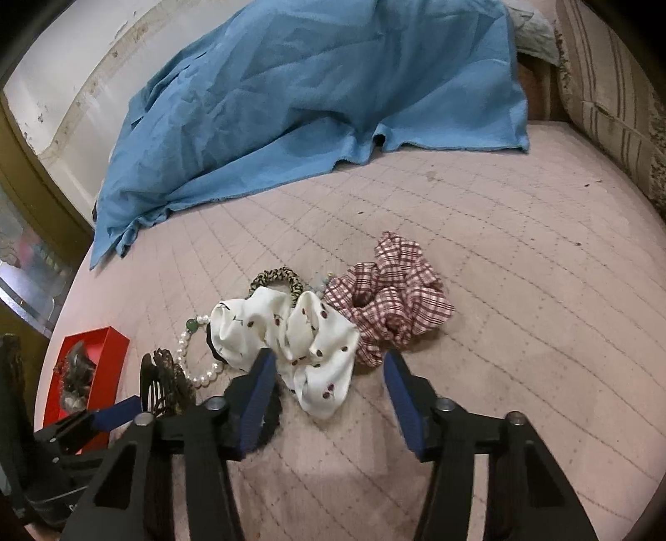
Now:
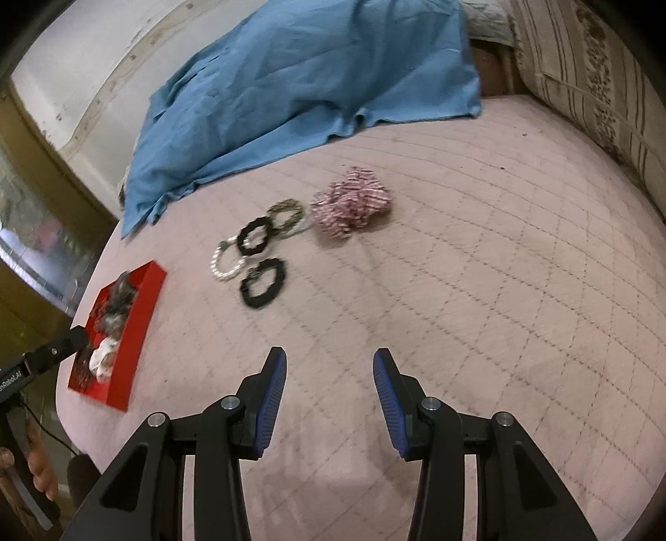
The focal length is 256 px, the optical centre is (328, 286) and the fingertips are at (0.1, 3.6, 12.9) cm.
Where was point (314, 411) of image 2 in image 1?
out of view
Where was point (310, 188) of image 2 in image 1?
[312, 247]
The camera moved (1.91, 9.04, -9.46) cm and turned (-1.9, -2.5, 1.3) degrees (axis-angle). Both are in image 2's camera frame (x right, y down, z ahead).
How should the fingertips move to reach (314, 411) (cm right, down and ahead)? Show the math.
In image 1: out of view, so can't triangulate
Depth by eye ~ 16.9 cm
Right of the camera ~ -1.0 cm
Down from the camera ~ 9.0 cm
Offset = (right, down, depth) - fingertips = (-1.0, 9.0, 16.9) - (0.1, 3.6, 12.9) = (-1.1, 5.4, 4.0) cm
Would the fingertips close on that exact spot? no
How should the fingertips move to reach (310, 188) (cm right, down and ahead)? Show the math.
In image 1: (312, 247)
Lens distortion: too large to triangulate
Depth by eye ~ 32.8 cm
Right of the camera ~ -2.5 cm
Down from the camera ~ -13.3 cm
Offset = (right, down, depth) - fingertips = (-2.5, -13.3, 32.8) - (0.1, 3.6, 12.9) = (-2.6, -16.9, 19.9) cm
Would the fingertips close on that exact spot? no
